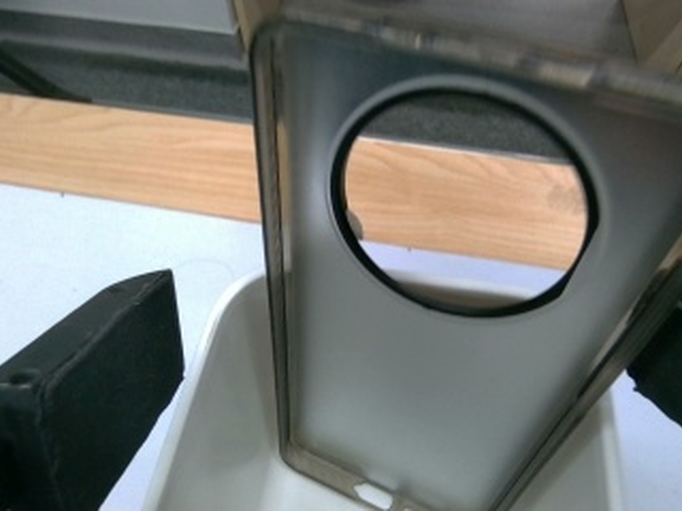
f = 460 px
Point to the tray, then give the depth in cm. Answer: <220, 426>, 12.5 centimeters
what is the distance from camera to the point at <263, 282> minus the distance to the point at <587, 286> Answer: I'd say 6.3 centimeters.
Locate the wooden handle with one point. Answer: There isn't a wooden handle in this view.
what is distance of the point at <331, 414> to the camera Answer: 13.6 centimeters.
